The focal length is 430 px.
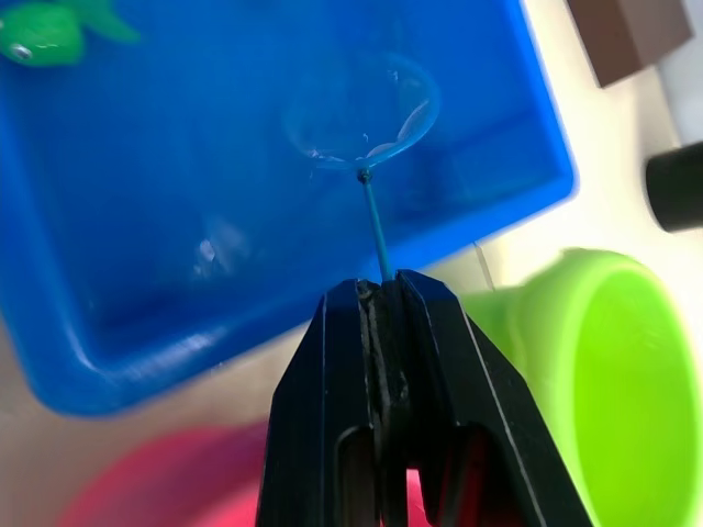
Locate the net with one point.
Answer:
(361,110)

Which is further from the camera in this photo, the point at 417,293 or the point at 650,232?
the point at 650,232

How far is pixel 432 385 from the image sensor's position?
2.42 inches

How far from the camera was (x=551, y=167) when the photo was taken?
0.582 feet

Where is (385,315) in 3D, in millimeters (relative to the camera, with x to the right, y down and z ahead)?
(6, 10, 76)

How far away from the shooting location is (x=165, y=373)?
0.090 meters

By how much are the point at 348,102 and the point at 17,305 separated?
0.476ft

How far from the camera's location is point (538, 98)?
0.581ft

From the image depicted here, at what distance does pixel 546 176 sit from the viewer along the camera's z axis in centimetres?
17.9

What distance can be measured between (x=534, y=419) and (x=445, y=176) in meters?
0.159

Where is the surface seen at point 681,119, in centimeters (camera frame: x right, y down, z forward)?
(38.4, -16.5, 49.4)

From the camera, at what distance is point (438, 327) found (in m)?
0.066

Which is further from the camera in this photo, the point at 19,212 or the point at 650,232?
the point at 650,232

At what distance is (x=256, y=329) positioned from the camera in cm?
10.0

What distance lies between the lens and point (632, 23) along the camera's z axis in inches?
14.93

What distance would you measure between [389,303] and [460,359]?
0.069 feet

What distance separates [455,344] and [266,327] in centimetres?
5.1

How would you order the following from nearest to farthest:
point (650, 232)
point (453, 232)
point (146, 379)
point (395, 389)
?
1. point (395, 389)
2. point (146, 379)
3. point (453, 232)
4. point (650, 232)
